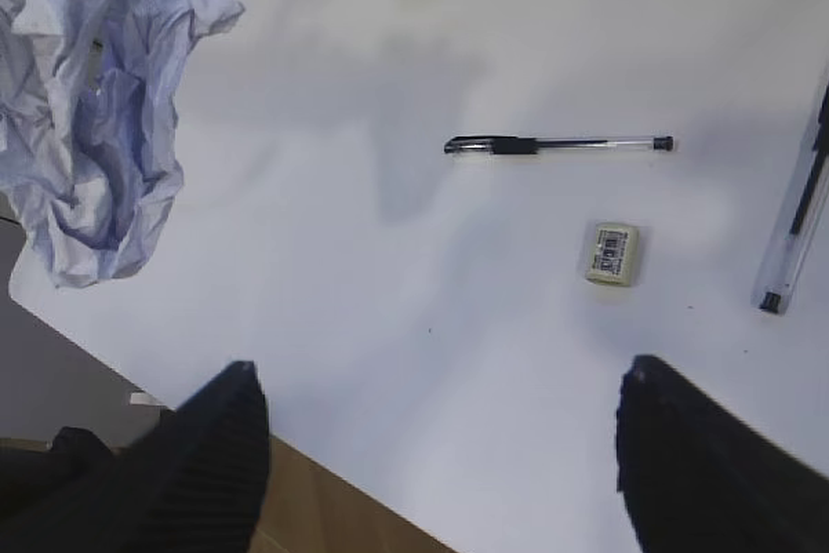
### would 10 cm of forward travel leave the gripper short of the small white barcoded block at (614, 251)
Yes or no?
yes

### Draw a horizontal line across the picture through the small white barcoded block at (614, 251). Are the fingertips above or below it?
below

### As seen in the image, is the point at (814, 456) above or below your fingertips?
below

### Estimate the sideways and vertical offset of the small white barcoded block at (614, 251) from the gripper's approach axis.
10.0 cm to the right / 8.6 cm down

